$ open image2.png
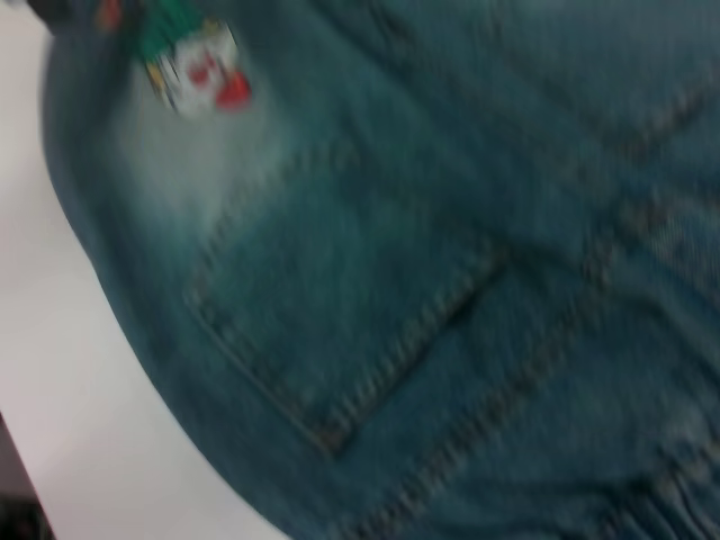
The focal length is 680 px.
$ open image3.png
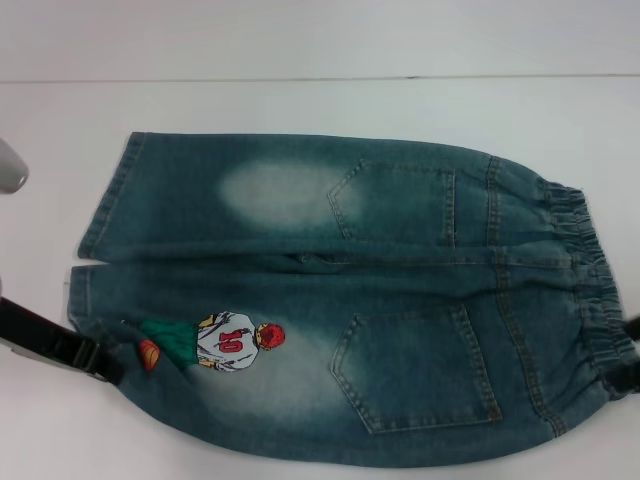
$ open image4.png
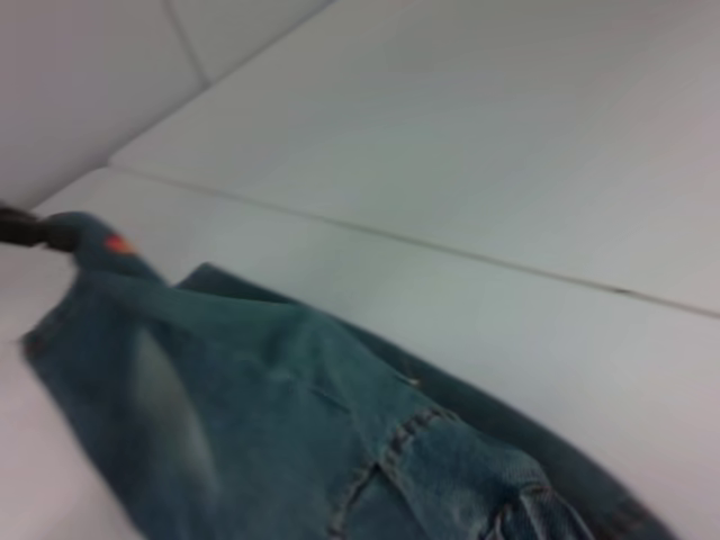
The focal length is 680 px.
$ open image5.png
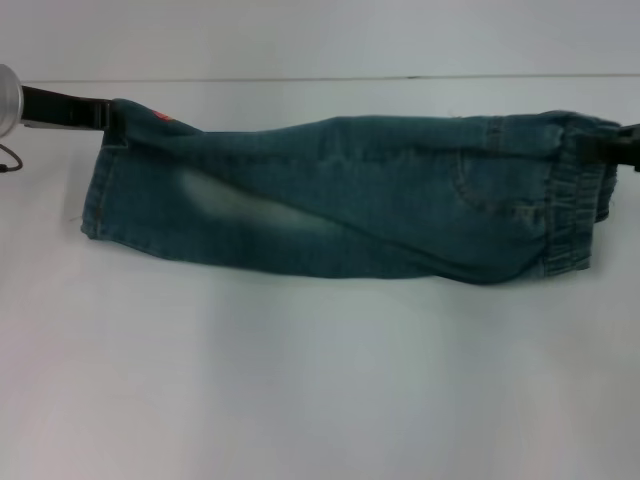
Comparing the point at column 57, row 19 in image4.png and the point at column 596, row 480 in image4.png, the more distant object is the point at column 57, row 19 in image4.png.
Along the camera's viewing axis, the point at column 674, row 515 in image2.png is 0.237 m out.
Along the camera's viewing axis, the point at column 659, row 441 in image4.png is 0.353 m out.
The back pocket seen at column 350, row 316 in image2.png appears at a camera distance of 0.308 m.
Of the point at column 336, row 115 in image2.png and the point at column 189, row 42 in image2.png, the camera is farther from the point at column 189, row 42 in image2.png.
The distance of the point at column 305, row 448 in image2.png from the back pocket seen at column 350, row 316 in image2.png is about 0.061 m.
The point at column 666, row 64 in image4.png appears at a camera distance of 0.650 m.
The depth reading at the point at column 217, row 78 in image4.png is 0.963 m.
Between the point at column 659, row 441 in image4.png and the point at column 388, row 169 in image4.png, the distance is 0.384 m.
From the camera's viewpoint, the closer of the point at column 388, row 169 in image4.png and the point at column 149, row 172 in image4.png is the point at column 388, row 169 in image4.png.
